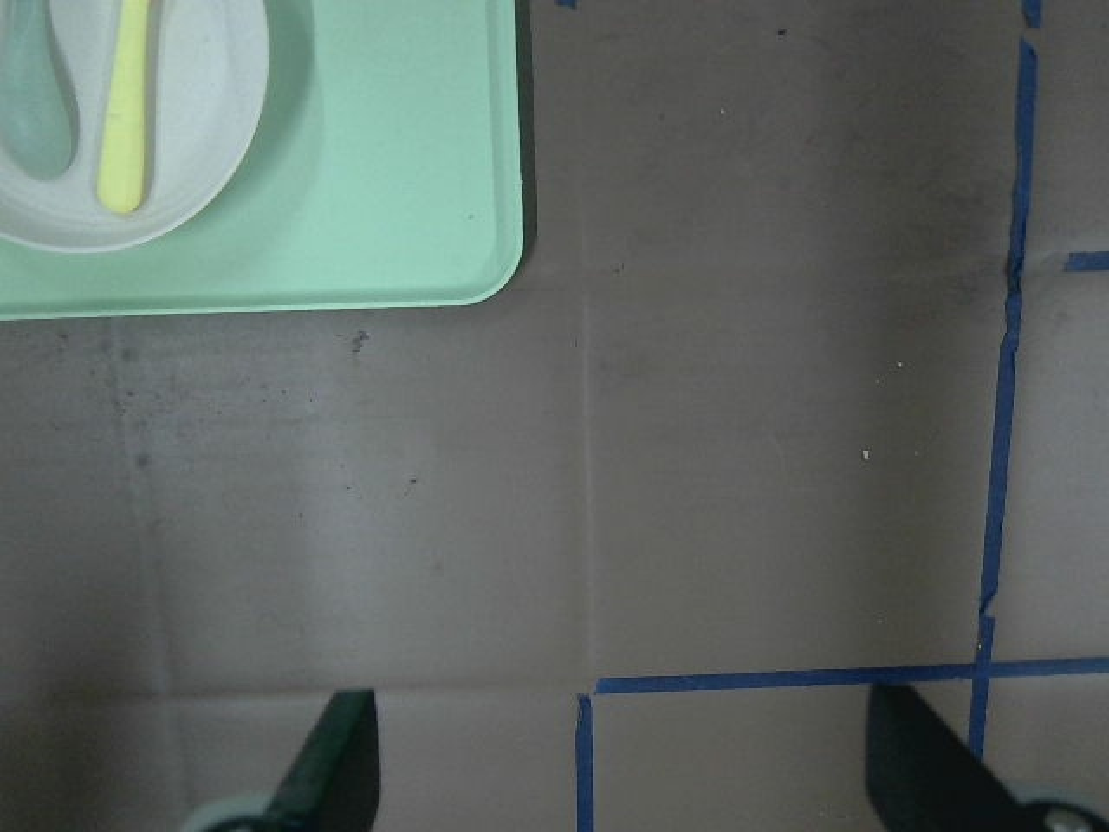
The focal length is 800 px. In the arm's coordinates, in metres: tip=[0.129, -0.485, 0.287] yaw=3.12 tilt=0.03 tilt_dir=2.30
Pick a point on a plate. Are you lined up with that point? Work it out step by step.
Plate: at (210, 51)
Where the gripper would land: (572, 456)
Offset right in the image ≈ -0.178 m
Offset up in the image ≈ 0.214 m
Image right, in the arm's axes = (cos(yaw), sin(yaw)) = (cos(3.12), sin(3.12)) = (-1.000, 0.022)
Image up, in the arm's axes = (-sin(yaw), cos(yaw)) = (-0.022, -1.000)
Move = offset right × image right + offset up × image up = -0.178 × (-1.000, 0.022) + 0.214 × (-0.022, -1.000) = (0.173, -0.218) m
Target = tip + move = (0.129, -0.485) + (0.173, -0.218) = (0.302, -0.703) m
Length of the move = √(0.173² + (-0.218)²) = 0.278 m
Lined up (within 0.02 m)? 0.278 ≥ 0.02, so no
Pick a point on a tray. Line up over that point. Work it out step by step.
Tray: at (371, 195)
Where the gripper would land: (572, 456)
Offset right in the image ≈ -0.102 m
Offset up in the image ≈ 0.143 m
Image right, in the arm's axes = (cos(yaw), sin(yaw)) = (cos(3.12), sin(3.12)) = (-1.000, 0.022)
Image up, in the arm's axes = (-sin(yaw), cos(yaw)) = (-0.022, -1.000)
Move = offset right × image right + offset up × image up = -0.102 × (-1.000, 0.022) + 0.143 × (-0.022, -1.000) = (0.099, -0.145) m
Target = tip + move = (0.129, -0.485) + (0.099, -0.145) = (0.228, -0.630) m
Length of the move = √(0.099² + (-0.145)²) = 0.176 m
Lined up before the move (within 0.02 m)? 0.176 ≥ 0.02, so no
